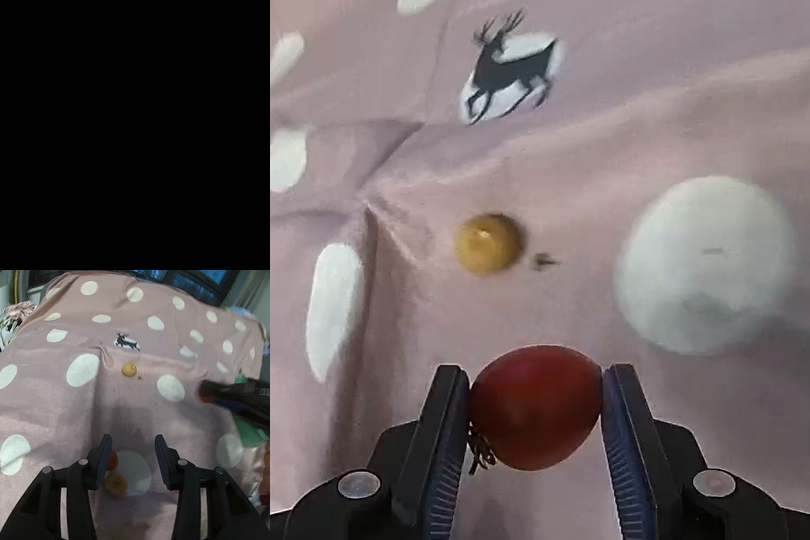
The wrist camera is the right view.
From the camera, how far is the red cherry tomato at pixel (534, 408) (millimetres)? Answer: 111 millimetres
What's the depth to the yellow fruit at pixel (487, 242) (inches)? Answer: 9.3 inches
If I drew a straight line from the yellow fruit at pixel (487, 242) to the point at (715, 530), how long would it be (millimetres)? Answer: 179 millimetres
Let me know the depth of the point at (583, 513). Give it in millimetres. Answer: 185 millimetres
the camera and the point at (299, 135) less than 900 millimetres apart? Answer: yes
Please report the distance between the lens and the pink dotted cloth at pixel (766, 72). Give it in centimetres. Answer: 18.8 centimetres
